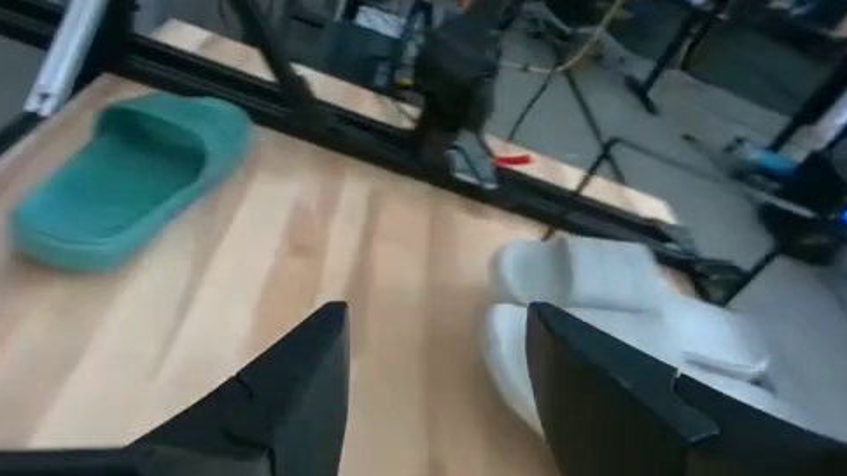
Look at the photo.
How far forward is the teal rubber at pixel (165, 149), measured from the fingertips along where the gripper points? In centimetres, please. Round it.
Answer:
About 39 cm.
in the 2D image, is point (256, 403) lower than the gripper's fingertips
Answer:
Yes.
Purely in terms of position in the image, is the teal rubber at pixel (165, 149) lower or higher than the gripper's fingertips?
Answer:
In the image, the teal rubber at pixel (165, 149) appears higher than the gripper's fingertips.
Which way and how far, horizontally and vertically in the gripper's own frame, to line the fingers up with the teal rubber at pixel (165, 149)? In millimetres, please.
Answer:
Move 211 mm to the left and 55 mm down.
